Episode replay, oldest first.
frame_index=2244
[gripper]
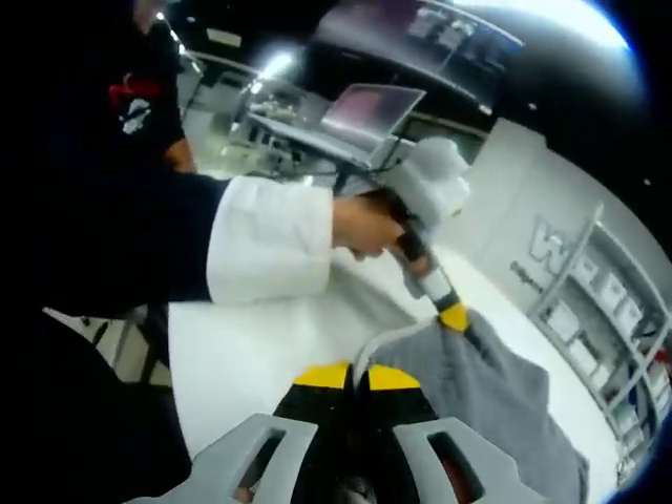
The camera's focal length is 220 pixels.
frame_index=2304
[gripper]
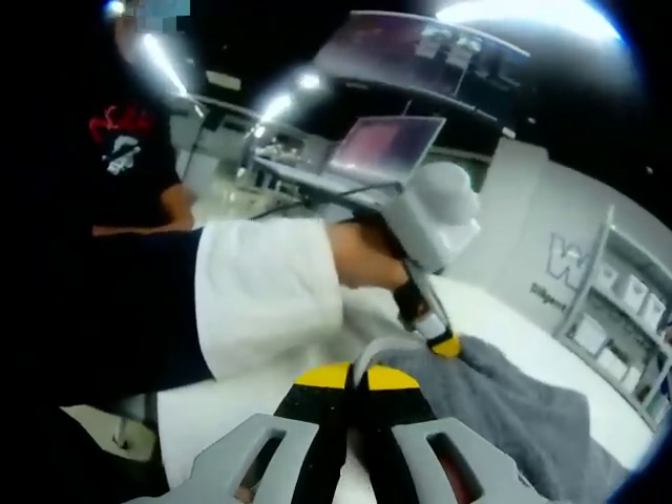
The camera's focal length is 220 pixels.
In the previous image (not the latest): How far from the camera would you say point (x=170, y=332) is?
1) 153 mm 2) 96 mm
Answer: 2)
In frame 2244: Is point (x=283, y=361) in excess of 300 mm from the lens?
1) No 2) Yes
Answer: 1)
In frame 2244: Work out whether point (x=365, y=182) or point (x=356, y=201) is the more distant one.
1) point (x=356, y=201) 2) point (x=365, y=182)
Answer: 2)
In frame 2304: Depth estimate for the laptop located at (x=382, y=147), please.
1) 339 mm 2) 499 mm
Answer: 2)
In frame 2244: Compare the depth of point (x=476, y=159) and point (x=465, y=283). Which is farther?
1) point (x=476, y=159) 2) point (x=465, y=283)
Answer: 1)
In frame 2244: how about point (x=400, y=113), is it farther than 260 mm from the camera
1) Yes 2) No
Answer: 1)
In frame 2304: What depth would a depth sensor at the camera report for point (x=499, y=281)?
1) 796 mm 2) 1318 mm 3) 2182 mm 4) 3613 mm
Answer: 3)
